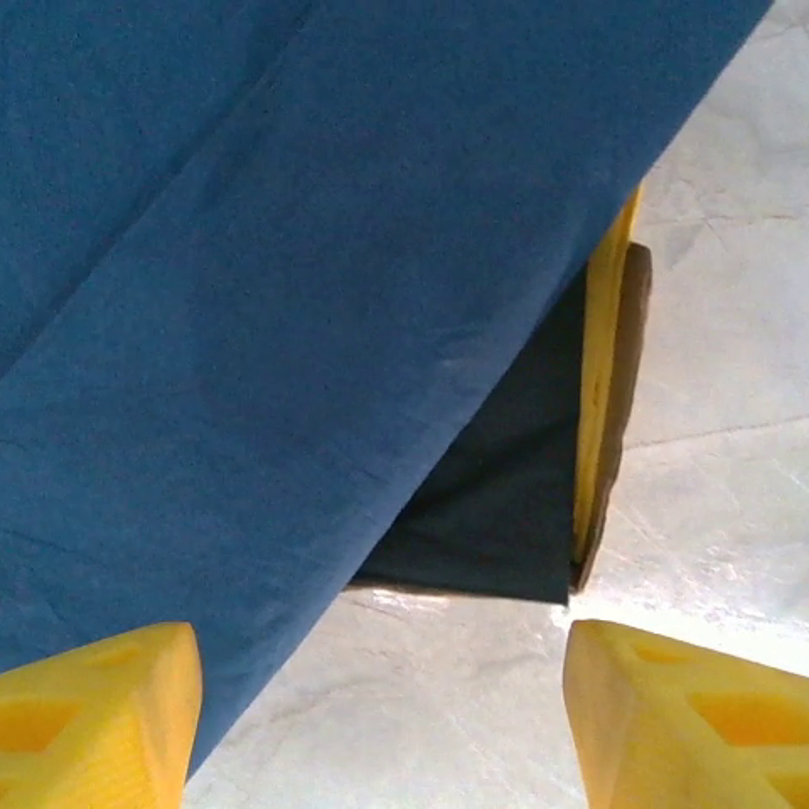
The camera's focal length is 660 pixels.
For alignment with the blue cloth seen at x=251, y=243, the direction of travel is left.
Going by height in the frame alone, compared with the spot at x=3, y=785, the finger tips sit higher.
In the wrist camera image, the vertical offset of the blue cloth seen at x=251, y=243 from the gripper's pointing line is 0.045 m up.
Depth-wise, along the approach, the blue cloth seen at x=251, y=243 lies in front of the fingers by 0.058 m.
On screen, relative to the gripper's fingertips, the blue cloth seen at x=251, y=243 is higher.
